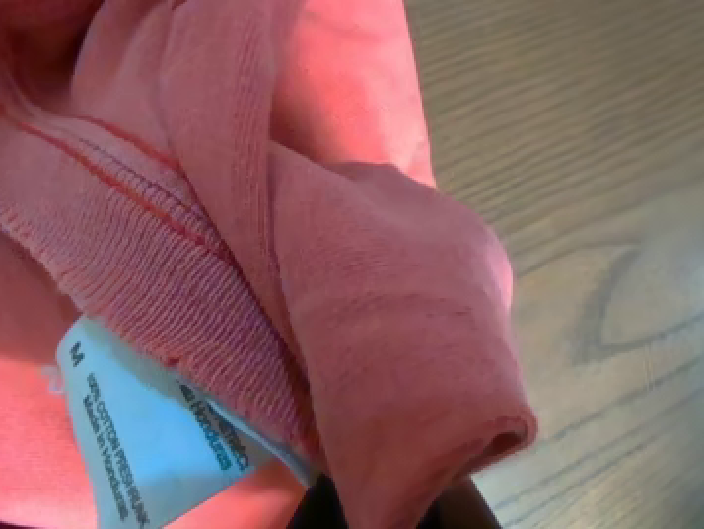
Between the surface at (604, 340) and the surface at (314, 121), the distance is 17.4 cm.
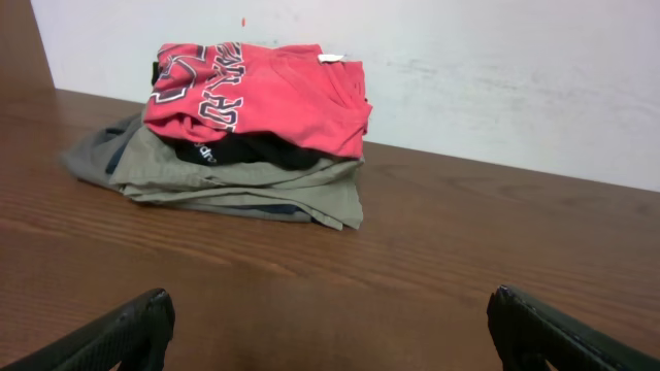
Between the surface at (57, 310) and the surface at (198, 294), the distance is 10.2 cm.
